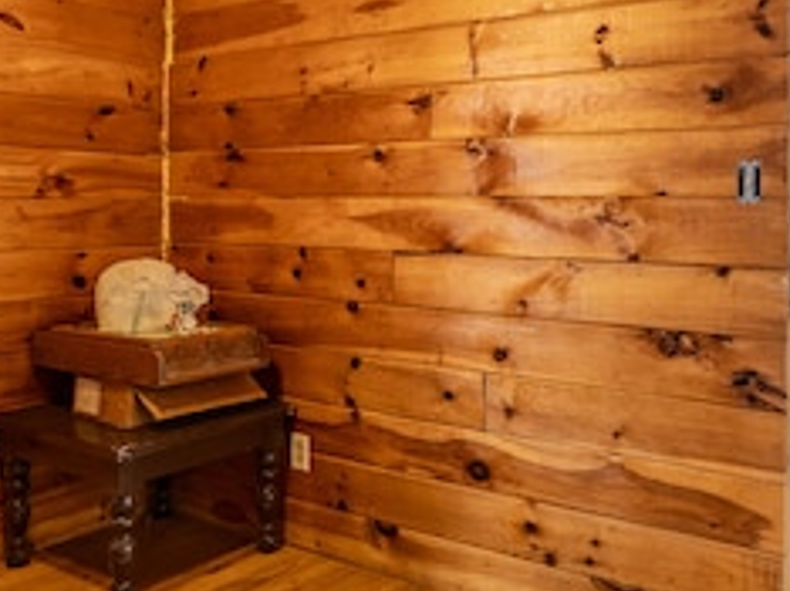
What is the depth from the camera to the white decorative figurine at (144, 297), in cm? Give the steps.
Edge pixels: (92, 297), (211, 297)
Physical span parallel to the image plane ≈ 36.9 cm
Span in the image = 211 - 92 = 119 px
Focal length ≈ 910 px
Depth = focal length × physical span / span in the image = 910 × 36.9 / 119 = 282.2 cm
